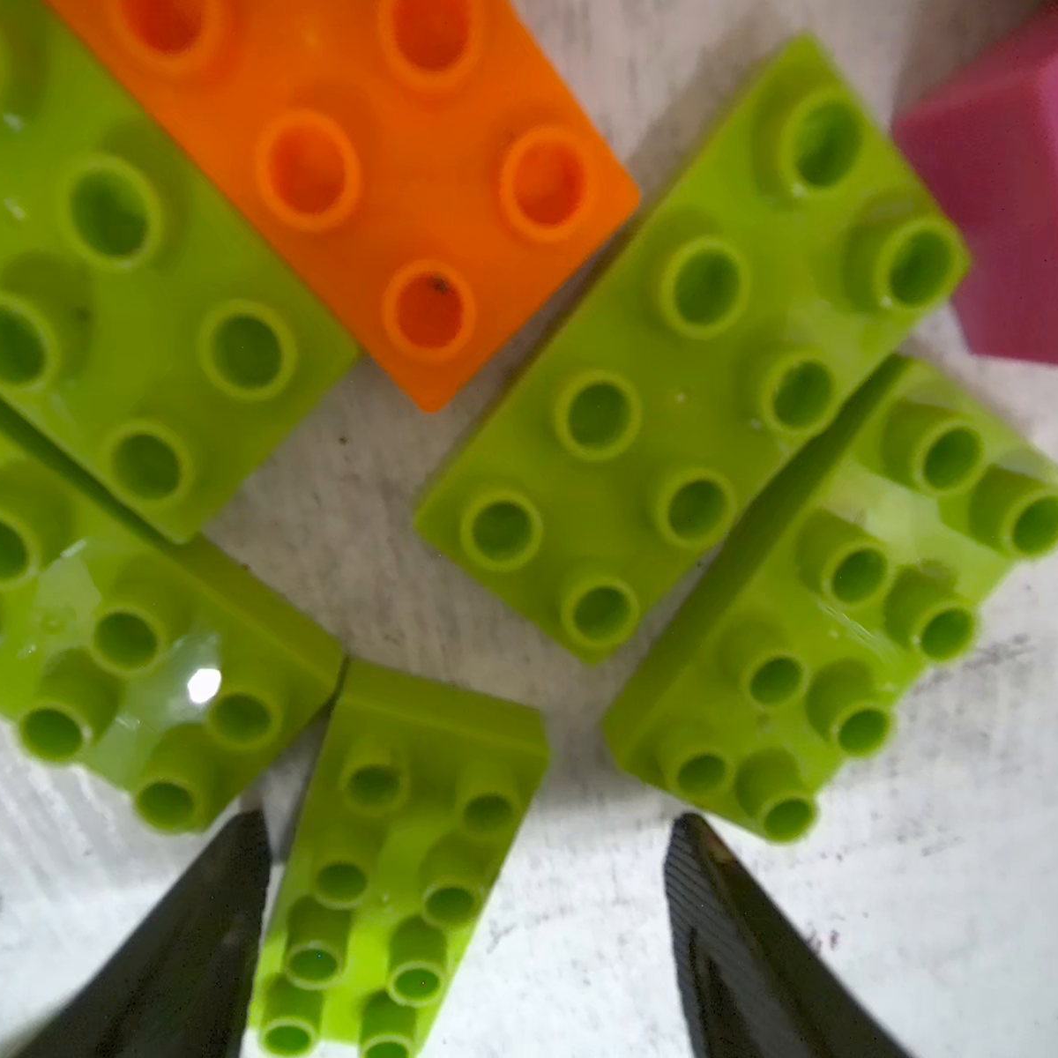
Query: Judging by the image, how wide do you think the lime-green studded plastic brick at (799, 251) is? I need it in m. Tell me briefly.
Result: Approximately 0.030m.
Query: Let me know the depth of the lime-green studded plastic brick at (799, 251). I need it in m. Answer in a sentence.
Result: That's 0.066m.
